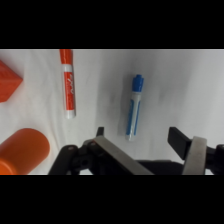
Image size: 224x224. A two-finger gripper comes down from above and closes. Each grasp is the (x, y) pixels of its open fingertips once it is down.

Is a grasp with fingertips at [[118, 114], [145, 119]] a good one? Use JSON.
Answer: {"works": true}

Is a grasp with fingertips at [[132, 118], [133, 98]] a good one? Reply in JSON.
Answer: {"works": false, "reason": "too_narrow"}

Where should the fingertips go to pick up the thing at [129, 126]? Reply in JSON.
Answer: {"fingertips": [[122, 107], [143, 109]]}

